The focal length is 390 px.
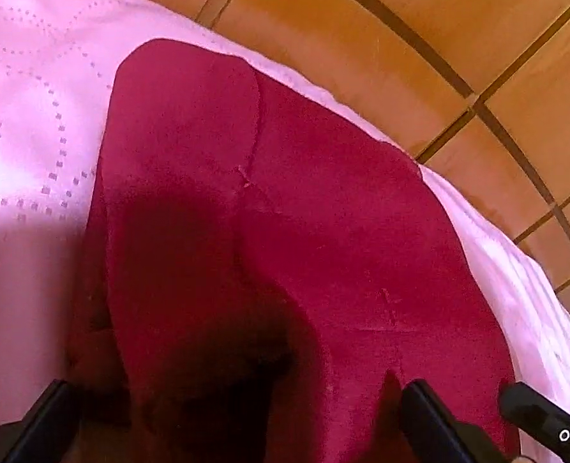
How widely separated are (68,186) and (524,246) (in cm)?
90.9

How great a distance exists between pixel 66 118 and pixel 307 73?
1.197ft

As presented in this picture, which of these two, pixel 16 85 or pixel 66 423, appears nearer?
pixel 66 423

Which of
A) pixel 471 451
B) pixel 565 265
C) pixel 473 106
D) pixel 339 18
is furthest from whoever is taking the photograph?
pixel 565 265

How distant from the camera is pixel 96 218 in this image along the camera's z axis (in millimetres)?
128

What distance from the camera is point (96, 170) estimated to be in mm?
157

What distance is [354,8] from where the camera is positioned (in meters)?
0.414

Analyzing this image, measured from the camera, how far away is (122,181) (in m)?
0.134

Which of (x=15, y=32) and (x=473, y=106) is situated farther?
(x=473, y=106)

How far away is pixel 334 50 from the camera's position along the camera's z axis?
0.453 m

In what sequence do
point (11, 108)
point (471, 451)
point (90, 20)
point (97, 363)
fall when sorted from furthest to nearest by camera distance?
point (90, 20), point (11, 108), point (97, 363), point (471, 451)

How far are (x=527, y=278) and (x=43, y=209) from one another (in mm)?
738

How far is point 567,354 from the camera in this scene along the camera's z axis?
1.976 ft

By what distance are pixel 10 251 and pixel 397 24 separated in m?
0.480

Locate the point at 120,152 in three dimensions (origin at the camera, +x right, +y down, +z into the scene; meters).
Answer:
(-0.063, -0.032, 0.143)

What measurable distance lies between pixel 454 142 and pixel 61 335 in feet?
1.971

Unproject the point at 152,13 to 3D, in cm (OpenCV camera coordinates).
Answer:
(-10.9, -19.8, 29.8)

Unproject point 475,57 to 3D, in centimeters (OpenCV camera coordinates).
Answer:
(27.1, -24.6, 46.6)

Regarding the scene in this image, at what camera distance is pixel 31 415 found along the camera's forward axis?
0.070 metres

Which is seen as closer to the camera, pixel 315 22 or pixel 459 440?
pixel 459 440

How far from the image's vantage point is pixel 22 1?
200 mm

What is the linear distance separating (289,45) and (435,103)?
0.739 feet

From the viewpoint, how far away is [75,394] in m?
0.088
